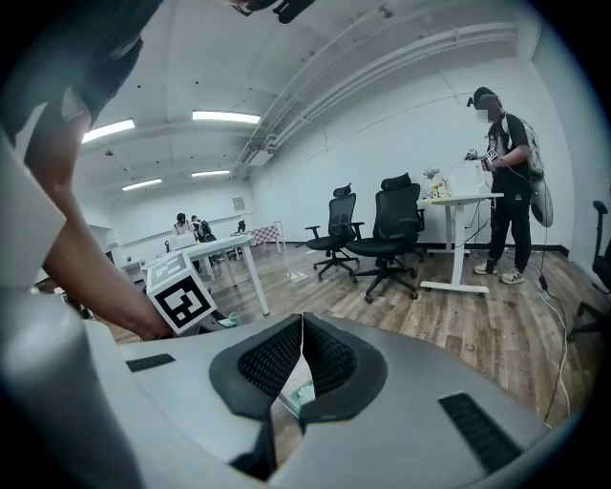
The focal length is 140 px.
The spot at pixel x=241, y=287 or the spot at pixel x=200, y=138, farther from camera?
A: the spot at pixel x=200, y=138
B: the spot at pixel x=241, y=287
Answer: A
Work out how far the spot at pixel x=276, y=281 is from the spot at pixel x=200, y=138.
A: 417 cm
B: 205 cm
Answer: A
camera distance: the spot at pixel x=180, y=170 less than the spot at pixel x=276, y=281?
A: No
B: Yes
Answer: A
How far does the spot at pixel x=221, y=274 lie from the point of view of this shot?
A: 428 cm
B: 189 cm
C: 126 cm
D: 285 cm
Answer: D
